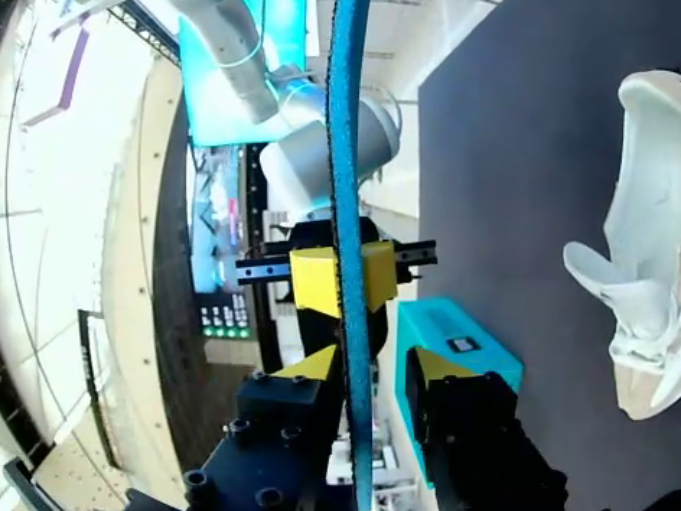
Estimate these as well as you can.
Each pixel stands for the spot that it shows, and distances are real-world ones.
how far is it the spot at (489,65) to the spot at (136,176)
The spot at (136,176) lies at a distance from the spot at (489,65) of about 6.45 m.
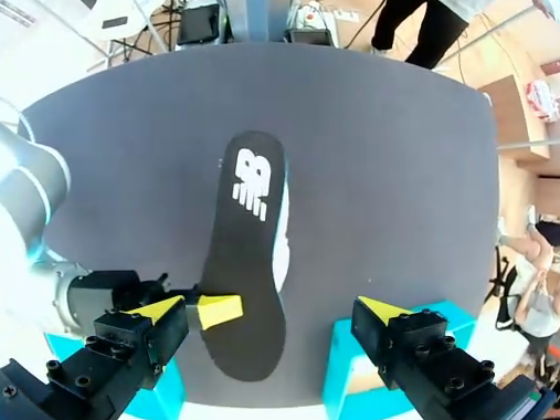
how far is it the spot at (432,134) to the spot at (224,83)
The spot at (224,83) lies at a distance from the spot at (432,134) of about 0.51 m.
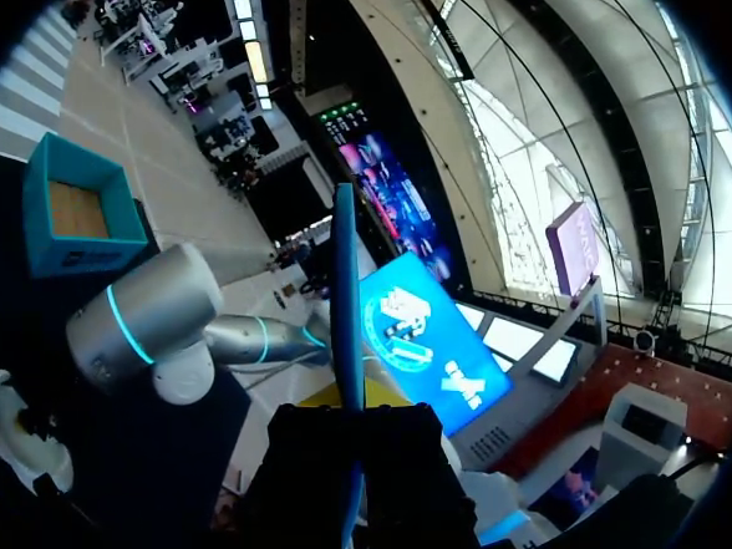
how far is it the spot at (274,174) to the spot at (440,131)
The spot at (440,131) lies at a distance from the spot at (274,174) of about 4.82 m.
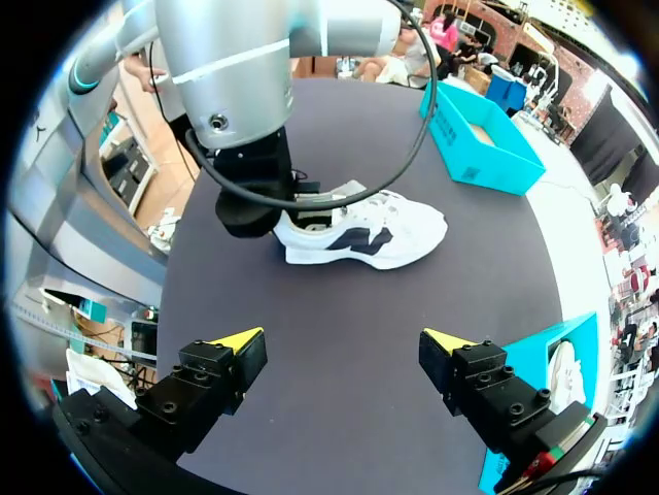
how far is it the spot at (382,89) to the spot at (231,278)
The spot at (231,278) lies at a distance from the spot at (382,89) of about 0.86 m.
